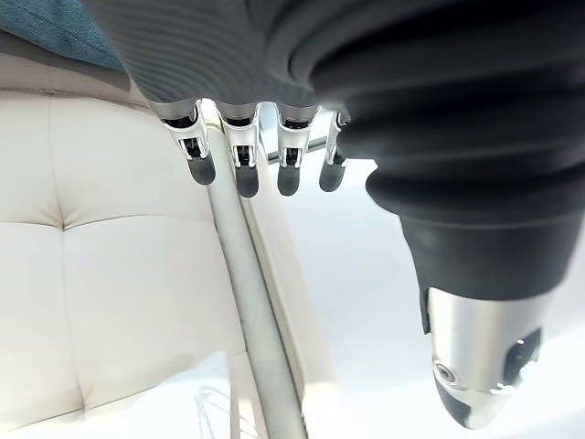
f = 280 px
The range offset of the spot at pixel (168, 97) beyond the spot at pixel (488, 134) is 39 millimetres.
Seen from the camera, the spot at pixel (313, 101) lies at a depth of 74 millimetres.
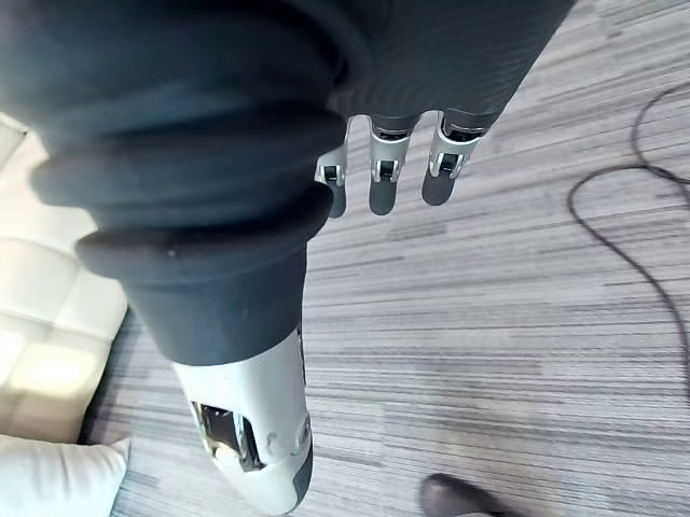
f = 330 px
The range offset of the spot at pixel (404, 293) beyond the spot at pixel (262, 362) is 566 millimetres.
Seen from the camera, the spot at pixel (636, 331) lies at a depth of 448 millimetres.
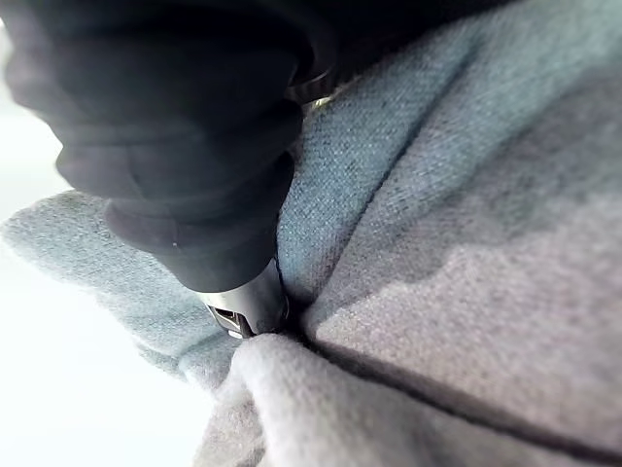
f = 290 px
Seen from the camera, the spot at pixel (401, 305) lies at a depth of 64 millimetres.
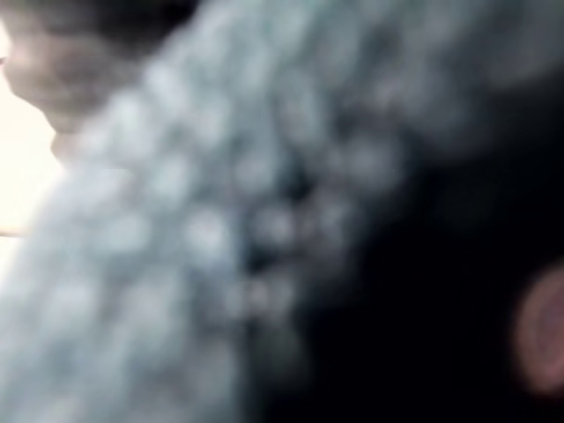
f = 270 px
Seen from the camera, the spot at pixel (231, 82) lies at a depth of 63 millimetres.
